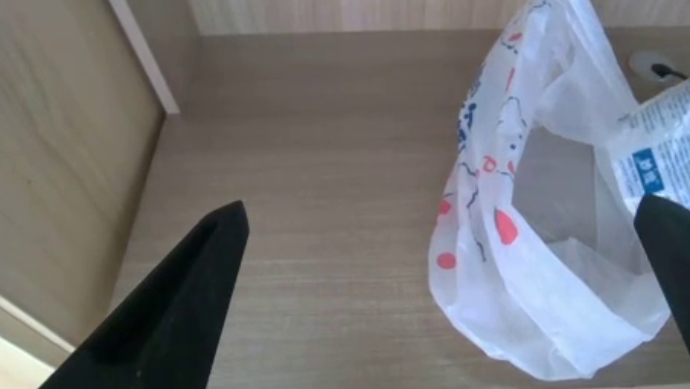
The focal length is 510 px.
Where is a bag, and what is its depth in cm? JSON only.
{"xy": [543, 282], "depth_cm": 34.1}
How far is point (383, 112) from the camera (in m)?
0.54
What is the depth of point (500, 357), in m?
0.36
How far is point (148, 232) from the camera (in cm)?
45.5
